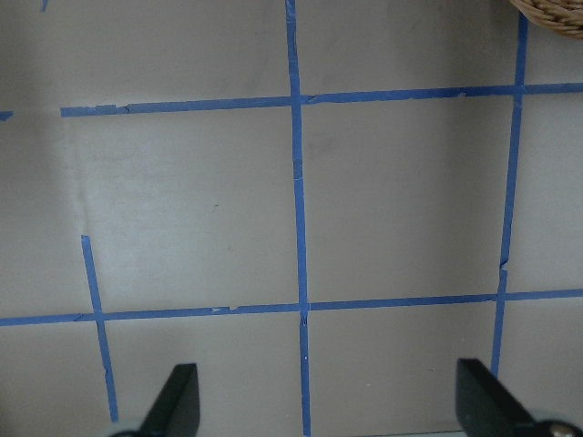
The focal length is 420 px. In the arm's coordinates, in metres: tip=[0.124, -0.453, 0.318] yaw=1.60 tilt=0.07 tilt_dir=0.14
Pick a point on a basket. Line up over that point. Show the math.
Basket: pixel (559, 15)
Going straight down, the gripper lands at: (301, 216)
Offset right in the picture ≈ 0.222 m
Offset up in the picture ≈ 0.186 m
Picture right, in the arm's axes = (cos(yaw), sin(yaw)) = (cos(1.60), sin(1.60)) = (-0.029, 1.000)
Picture up, in the arm's axes = (-sin(yaw), cos(yaw)) = (-1.000, -0.029)
Move = offset right × picture right + offset up × picture up = 0.222 × (-0.029, 1.000) + 0.186 × (-1.000, -0.029) = (-0.192, 0.217) m
Target = tip + move = (0.124, -0.453) + (-0.192, 0.217) = (-0.068, -0.236) m
Distance to move = √((-0.192)² + 0.217²) = 0.290 m
Lined up before moving (within 0.02 m)? 0.290 ≥ 0.02, so no
